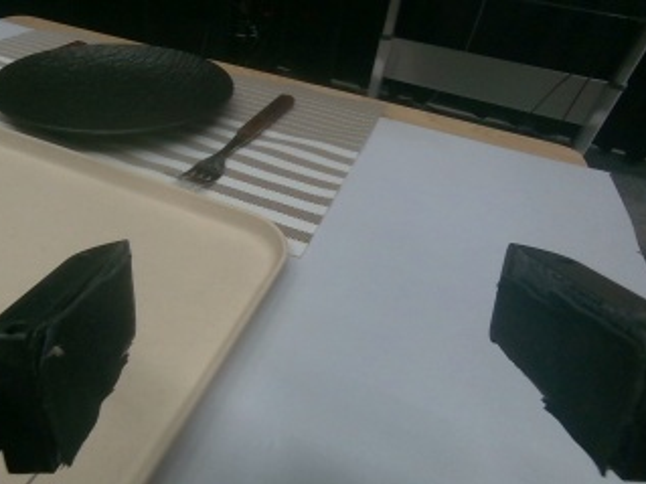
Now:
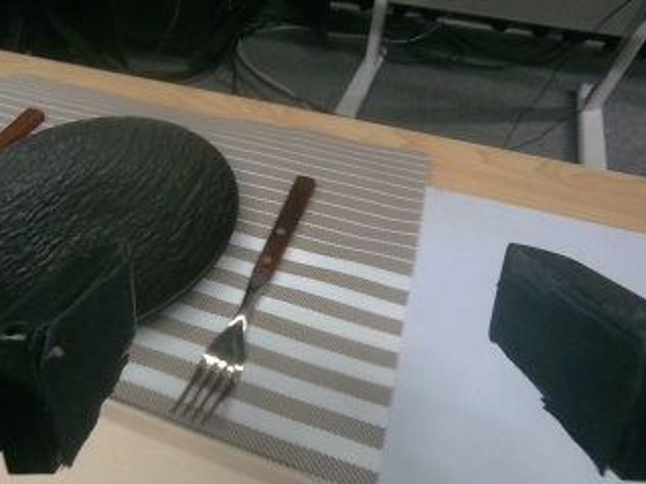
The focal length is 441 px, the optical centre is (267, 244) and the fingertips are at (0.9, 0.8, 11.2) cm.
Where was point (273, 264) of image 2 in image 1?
[251, 135]
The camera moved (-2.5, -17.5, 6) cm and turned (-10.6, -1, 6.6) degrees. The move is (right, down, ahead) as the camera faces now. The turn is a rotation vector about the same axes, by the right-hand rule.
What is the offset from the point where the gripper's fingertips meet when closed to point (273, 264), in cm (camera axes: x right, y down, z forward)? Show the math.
Same point in image 1: (251, 135)
Lens distortion: small
Corrected for the turn = (251, 135) rotated by (10.6, 1, -6.6) degrees = (240, 46)
Shift in y = 46 - 264 = -218 px
Pixels from centre = 46 - 244 = -198 px
Depth = (focal length * move down - pixels from centre * move ahead) / shift = (441 * (-17.5) - (-198) * 6) / (-218) = (-7717.5 - (-1188)) / (-218) = -6529.5 / (-218) = 30.0 cm
Right of the camera = (x - centre x) * depth / focal length = (273 - 267) * 30.0 / 441 = 0.4 cm
Down from the camera = (y - centre y) * depth / focal length = (264 - 244) * 30.0 / 441 = 1.4 cm
From the fingertips = (right, down, depth) - fingertips = (0.4, 1.4, 30.0) - (0.9, 0.8, 11.2) = (-0.5, 0.6, 18.8) cm
Would the fingertips close on that exact spot? no
